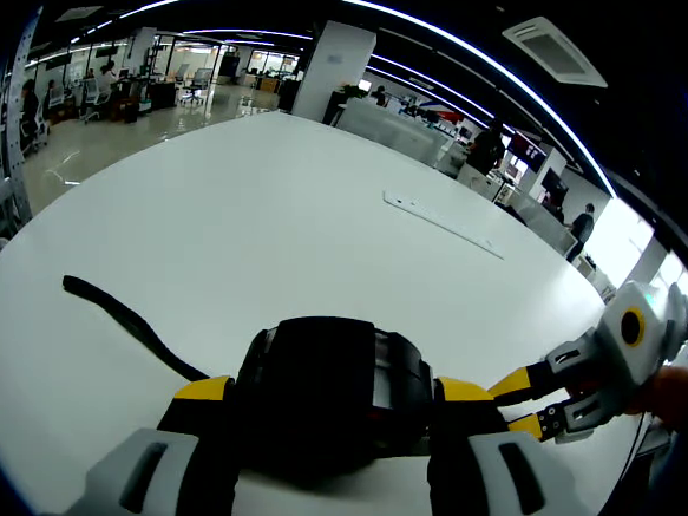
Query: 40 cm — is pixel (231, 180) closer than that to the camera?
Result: Yes
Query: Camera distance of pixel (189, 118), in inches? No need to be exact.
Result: 110 in
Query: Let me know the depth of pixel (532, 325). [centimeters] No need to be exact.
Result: 31 cm
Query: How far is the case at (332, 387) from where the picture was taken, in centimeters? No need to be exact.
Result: 7 cm
